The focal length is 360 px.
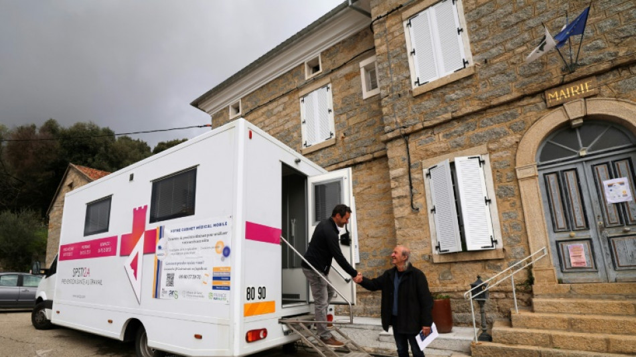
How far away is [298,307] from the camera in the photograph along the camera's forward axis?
13.7 ft

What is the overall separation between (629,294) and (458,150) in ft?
9.74

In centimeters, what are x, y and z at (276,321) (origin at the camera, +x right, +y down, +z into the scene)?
(-43, 149, 377)

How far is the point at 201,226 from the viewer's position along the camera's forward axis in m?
3.84

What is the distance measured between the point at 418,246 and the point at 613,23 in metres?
4.37

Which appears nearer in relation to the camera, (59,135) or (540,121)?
(540,121)

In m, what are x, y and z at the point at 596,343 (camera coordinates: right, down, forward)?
(3.04, 1.79, 3.94)

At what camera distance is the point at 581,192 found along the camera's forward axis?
5.21 metres

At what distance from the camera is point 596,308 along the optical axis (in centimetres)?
443

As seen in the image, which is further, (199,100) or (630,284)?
(199,100)

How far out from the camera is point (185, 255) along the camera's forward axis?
3.92 metres

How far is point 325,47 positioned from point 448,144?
454cm

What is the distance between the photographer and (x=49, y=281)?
700 centimetres

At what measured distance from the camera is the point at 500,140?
5.84 meters

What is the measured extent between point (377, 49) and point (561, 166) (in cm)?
409

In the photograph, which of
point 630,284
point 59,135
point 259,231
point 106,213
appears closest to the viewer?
point 259,231

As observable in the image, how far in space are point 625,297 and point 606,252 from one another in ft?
1.99

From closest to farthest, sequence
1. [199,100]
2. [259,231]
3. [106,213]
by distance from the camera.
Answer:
[259,231], [106,213], [199,100]

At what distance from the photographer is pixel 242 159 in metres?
3.68

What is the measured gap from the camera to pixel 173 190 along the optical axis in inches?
171

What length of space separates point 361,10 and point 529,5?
3.48 meters

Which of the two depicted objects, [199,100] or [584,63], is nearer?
[584,63]

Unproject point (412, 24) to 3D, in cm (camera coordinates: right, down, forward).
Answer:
(187, -305, 716)
